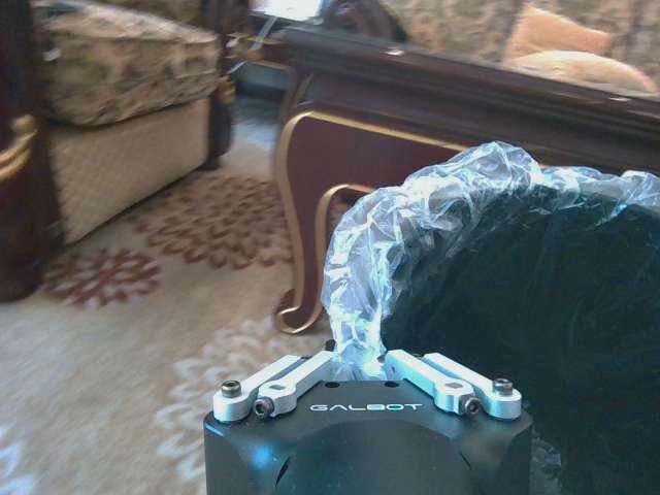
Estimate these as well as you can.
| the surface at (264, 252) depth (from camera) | 1.01 m. |
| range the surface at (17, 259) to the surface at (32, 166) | 0.16 m. |
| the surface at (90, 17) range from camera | 0.74 m. |
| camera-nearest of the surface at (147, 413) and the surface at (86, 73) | The surface at (147, 413). |
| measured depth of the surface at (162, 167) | 1.09 m. |
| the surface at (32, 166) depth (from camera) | 0.66 m. |
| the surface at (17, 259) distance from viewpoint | 0.67 m. |
